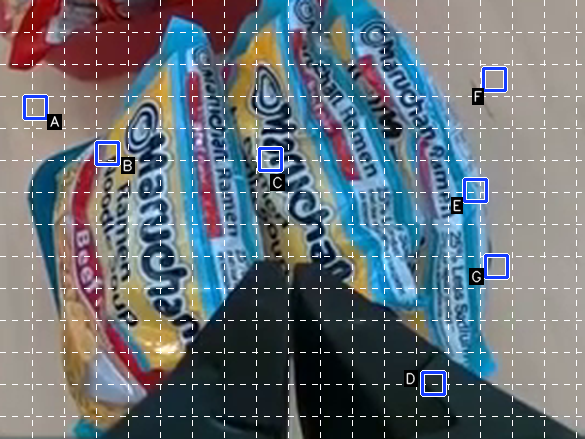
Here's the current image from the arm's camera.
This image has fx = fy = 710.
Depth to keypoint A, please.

16.2 inches

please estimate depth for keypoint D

2.8 inches

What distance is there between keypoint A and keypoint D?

15.3 inches

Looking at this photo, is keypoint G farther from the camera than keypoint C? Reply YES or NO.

YES

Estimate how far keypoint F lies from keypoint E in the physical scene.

6.0 inches

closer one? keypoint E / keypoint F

keypoint E

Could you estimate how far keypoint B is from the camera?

10.9 inches

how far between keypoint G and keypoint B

7.8 inches

